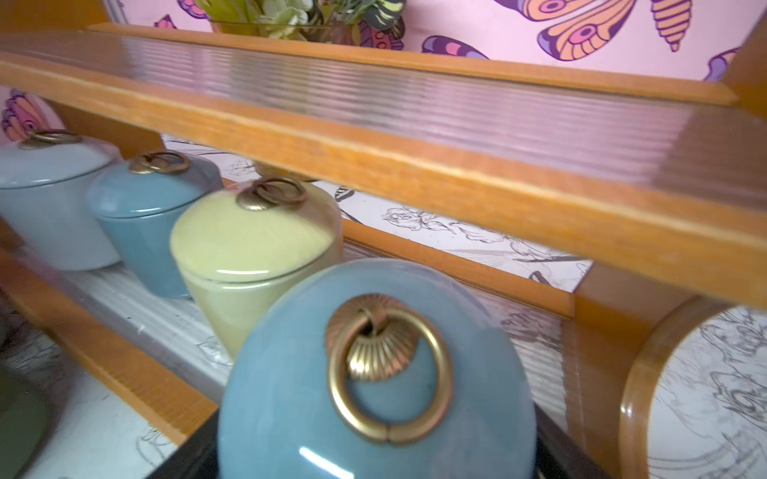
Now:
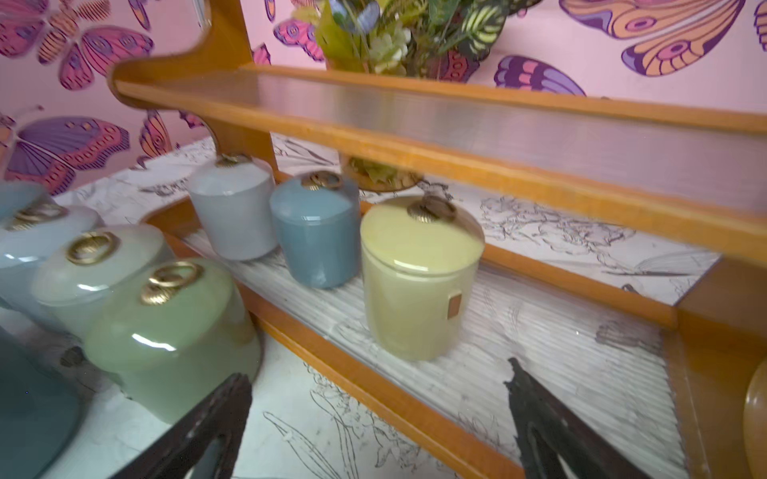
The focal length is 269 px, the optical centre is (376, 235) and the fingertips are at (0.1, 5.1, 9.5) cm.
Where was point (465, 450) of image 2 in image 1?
out of view
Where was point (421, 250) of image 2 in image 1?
[240, 248]
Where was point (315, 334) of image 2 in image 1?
[153, 362]
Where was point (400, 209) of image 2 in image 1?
[230, 196]
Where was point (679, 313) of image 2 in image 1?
[577, 300]
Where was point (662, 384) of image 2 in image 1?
[556, 382]
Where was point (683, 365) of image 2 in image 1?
[576, 359]
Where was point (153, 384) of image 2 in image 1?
out of view
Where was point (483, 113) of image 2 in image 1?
[352, 76]
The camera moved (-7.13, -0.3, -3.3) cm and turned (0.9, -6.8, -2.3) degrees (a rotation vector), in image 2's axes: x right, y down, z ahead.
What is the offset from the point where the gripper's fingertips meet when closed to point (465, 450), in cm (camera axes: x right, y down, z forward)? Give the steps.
Match in image 1: out of view, so can't triangulate
Estimated depth ≈ 15.4 cm
Right of the camera ≈ 5.1 cm
Down from the camera ≈ 11.5 cm
Offset = (right, down, depth) − fingertips = (5.1, 11.5, 15.4) − (0.1, 5.1, 9.5) = (5.0, 6.4, 5.9) cm
Between the fingers? no
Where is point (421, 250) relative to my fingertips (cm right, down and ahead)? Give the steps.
Match in image 1: (240, 248)
Lens distortion: small
Corrected for the turn = (240, 248) rotated by (-0.9, 6.8, 2.3) degrees = (277, 247)
Shift in x = 277 − 421 = -144 px
Pixels from centre = 277 − 376 = -99 px
Depth = (focal length × move right − pixels from centre × move ahead) ÷ shift = (269 × (-7.13) − (-99) × (-3.3)) ÷ (-144) = (-1917.97 − 326.7) ÷ (-144) = -2244.67 ÷ (-144) = 15.6 cm
Right of the camera = (x − centre x) × depth ÷ focal length = (421 − 376) × 15.6 ÷ 269 = 2.6 cm
Down from the camera = (y − centre y) × depth ÷ focal length = (250 − 235) × 15.6 ÷ 269 = 0.9 cm
Offset = (right, down, depth) − fingertips = (2.6, 0.9, 15.6) − (0.1, 5.1, 9.5) = (2.5, -4.2, 6.1) cm
Between the fingers? no
